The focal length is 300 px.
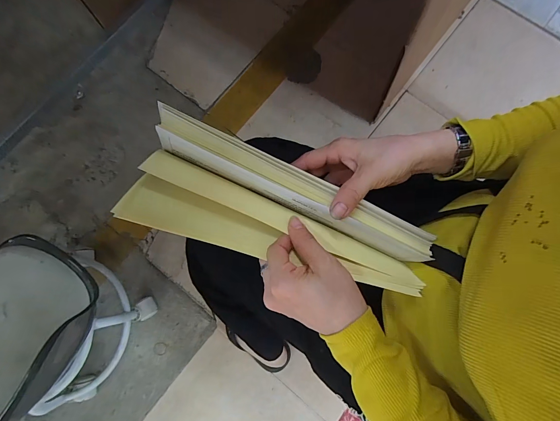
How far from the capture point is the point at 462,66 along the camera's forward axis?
86.4 cm

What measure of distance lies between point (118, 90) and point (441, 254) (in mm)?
912

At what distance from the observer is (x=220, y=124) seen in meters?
0.83

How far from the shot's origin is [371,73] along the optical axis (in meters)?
0.86

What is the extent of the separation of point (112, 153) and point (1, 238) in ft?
1.14

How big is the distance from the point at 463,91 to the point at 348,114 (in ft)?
1.08

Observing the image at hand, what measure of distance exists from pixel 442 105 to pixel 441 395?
2.626ft

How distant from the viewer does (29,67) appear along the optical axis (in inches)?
33.56

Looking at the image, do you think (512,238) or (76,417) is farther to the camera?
(76,417)

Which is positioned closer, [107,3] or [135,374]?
[135,374]

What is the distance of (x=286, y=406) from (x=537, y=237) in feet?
2.23

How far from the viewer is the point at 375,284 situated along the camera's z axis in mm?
291

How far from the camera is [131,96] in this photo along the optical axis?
2.815 feet

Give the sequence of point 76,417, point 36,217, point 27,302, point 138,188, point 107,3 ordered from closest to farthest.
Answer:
point 138,188, point 27,302, point 76,417, point 36,217, point 107,3

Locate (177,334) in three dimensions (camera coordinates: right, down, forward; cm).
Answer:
(-24.7, 29.7, 72.9)

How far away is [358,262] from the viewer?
0.993ft

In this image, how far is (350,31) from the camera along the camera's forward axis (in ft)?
2.89

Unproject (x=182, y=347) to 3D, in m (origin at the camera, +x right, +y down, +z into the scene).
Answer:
(-0.232, 0.324, 0.722)

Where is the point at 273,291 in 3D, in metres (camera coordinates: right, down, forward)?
(-0.005, 0.065, 0.244)

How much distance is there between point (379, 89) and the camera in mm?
832

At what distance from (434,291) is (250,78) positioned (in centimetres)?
76.5

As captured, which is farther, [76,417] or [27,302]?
[76,417]

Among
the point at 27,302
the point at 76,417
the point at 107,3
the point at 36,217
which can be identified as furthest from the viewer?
the point at 107,3
